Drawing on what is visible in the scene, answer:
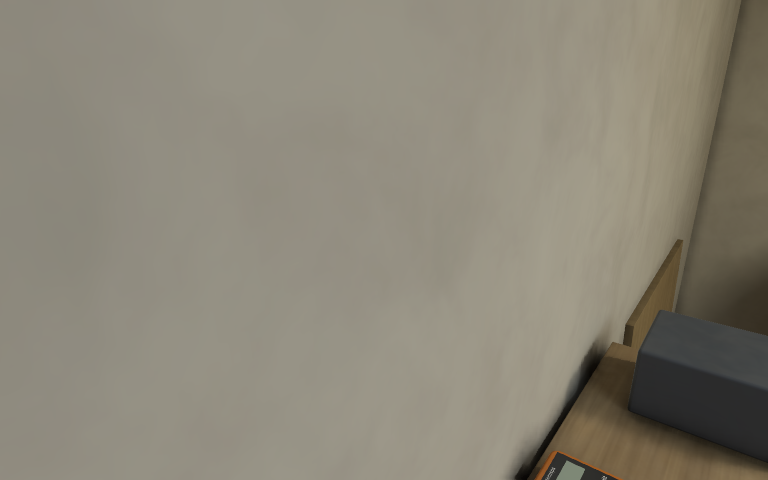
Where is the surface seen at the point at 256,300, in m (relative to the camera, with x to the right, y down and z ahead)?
(-0.056, 0.027, 0.210)

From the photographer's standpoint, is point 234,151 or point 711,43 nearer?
point 234,151

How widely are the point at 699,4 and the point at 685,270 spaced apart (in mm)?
1391

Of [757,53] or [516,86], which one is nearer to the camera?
[516,86]

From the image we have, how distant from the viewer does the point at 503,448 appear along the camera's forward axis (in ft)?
1.76

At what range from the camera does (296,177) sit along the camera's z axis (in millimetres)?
215

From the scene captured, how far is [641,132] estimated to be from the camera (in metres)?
0.79

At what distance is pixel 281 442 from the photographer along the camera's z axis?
24.2 cm

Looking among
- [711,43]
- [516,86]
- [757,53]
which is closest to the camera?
[516,86]

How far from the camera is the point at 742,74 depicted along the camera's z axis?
1.77 metres

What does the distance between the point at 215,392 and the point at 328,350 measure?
6.9 cm

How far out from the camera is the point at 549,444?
2.148 feet

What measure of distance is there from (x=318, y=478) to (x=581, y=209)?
46.5 cm

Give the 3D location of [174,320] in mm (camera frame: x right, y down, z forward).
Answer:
(-79, 30, 181)

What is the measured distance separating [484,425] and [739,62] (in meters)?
1.97

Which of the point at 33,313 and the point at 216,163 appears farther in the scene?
the point at 216,163

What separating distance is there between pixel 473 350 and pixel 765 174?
1988mm

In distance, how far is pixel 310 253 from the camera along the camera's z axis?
0.23 m

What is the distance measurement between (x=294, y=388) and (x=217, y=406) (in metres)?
0.04

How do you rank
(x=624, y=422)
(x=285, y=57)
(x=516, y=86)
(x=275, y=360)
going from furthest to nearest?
(x=624, y=422)
(x=516, y=86)
(x=275, y=360)
(x=285, y=57)

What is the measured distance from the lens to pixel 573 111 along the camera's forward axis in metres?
0.50

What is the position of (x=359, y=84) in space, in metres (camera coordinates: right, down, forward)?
(-0.012, -0.077, 0.235)

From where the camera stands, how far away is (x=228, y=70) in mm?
178
